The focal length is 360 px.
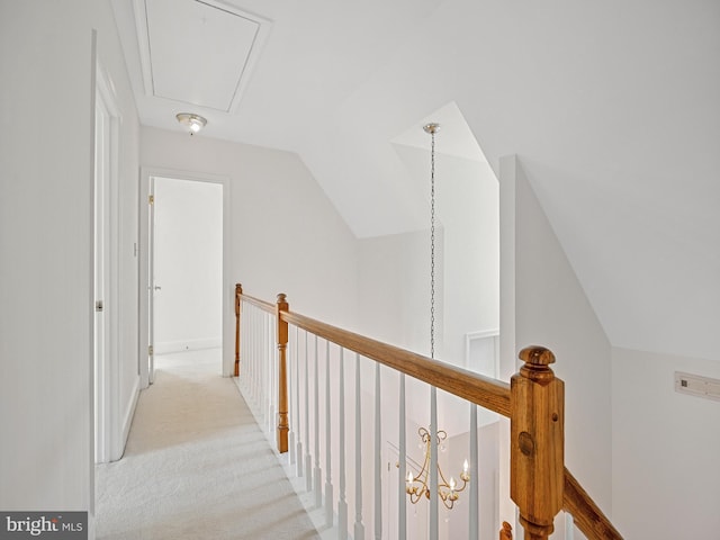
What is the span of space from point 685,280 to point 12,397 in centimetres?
285

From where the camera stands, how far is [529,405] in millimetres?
704

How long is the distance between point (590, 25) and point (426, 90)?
101 cm

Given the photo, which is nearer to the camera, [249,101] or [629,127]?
[629,127]

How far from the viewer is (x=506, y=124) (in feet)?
7.02

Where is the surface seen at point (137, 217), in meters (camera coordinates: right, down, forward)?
(-2.06, -0.49, 3.39)

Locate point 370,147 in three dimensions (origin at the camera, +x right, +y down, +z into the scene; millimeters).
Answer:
(98, -1122, 3354)

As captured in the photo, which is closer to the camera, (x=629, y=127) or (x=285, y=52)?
(x=629, y=127)

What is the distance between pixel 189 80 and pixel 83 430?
2384 millimetres

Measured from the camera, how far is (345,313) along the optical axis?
15.3 feet

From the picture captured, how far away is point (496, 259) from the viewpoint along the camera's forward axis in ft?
13.3

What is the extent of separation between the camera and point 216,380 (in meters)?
3.72

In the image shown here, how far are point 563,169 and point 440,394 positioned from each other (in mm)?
2666

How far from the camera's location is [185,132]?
12.1ft

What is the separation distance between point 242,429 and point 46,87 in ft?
7.34

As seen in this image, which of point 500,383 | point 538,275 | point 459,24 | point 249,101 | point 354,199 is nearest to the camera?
point 500,383

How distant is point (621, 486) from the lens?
2516mm

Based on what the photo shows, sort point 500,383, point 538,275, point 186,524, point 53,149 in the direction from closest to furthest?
point 500,383, point 53,149, point 186,524, point 538,275

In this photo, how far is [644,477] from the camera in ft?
7.88

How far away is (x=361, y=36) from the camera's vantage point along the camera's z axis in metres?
2.17

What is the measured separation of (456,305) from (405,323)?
651 millimetres

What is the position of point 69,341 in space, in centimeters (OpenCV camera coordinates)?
(-98, 24, 123)

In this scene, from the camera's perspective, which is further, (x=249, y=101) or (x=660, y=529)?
(x=249, y=101)
